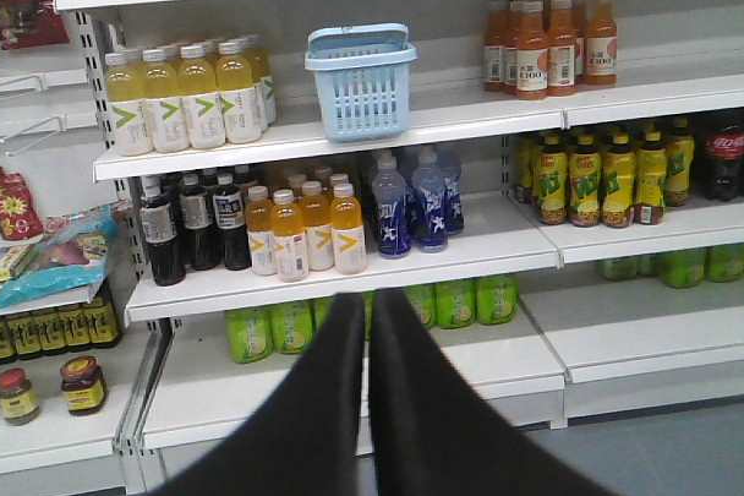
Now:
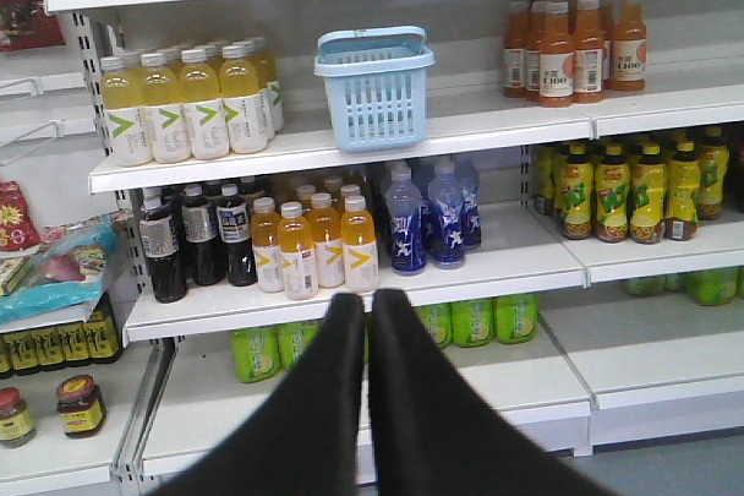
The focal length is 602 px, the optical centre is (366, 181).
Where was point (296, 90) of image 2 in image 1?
[289, 85]
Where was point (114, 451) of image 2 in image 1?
[115, 426]
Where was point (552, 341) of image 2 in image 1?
[530, 321]
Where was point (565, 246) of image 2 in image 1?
[542, 231]
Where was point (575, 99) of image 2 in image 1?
[550, 93]
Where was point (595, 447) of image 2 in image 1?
[570, 420]
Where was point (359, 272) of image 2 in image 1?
[347, 255]
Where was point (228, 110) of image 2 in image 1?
[224, 103]
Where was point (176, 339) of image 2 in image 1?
[173, 324]
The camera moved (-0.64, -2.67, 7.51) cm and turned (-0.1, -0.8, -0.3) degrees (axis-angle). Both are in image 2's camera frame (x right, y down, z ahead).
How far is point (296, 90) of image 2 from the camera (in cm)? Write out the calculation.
Match in image 1: (289, 85)
Lens distortion: small
Corrected for the turn = (289, 85) rotated by (0.1, 0.8, 0.3) degrees = (298, 84)
Disparity in y = 84 - 90 = -6 px, too small to triangulate
Depth by eye ≈ 136.8 cm
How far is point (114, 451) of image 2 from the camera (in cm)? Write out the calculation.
Match in image 1: (115, 426)
Lens distortion: small
Corrected for the turn = (115, 426) rotated by (0.1, 0.8, 0.3) degrees = (124, 422)
Disparity in y = 422 - 451 = -29 px
Pixels from centre = 422 - 181 = 241 px
Depth = (focal length · move down - pixels from centre · move ahead) / disparity = (602 · (-2.67) - 241 · 7.51) / (-29) = (-1607.34 - 1809.91) / (-29) = -3417.25 / (-29) = 117.8 cm
